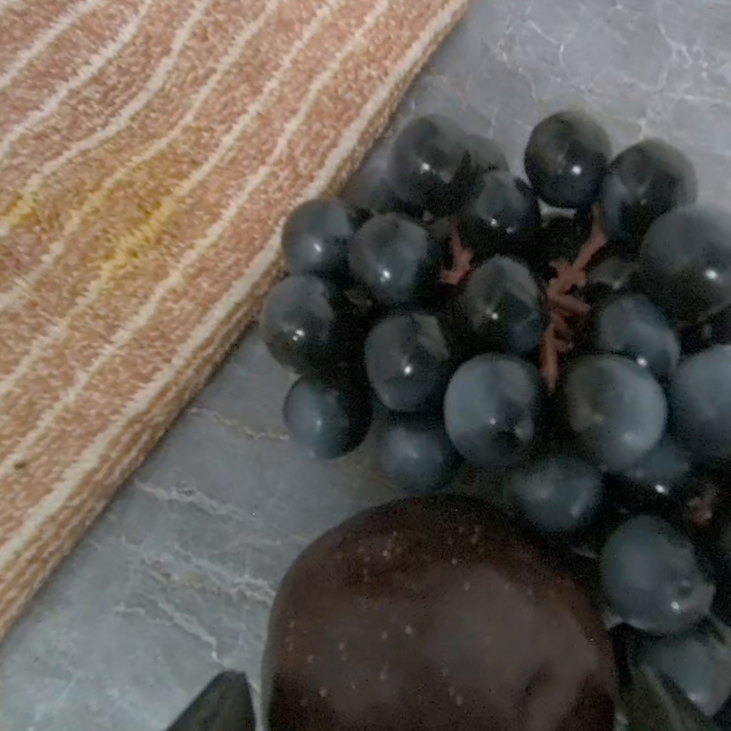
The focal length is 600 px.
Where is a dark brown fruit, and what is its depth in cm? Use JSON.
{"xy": [440, 665], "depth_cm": 8.3}
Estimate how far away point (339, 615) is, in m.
0.09
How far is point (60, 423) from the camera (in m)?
0.13
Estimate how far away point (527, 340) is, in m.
0.11
